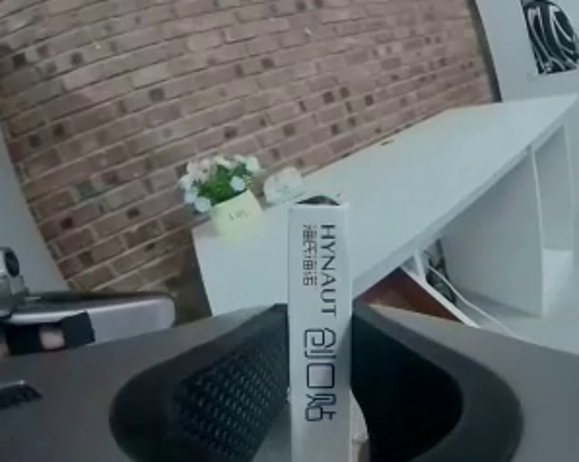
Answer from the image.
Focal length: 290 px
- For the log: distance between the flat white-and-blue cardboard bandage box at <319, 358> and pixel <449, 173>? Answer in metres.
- 0.575 metres
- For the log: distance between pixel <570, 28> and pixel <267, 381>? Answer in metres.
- 1.803 metres
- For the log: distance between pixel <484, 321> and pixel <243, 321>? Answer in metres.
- 1.215 metres
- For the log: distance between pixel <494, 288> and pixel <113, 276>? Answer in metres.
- 1.312 metres
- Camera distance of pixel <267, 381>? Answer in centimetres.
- 10.1 centimetres
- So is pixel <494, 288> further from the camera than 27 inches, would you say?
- yep
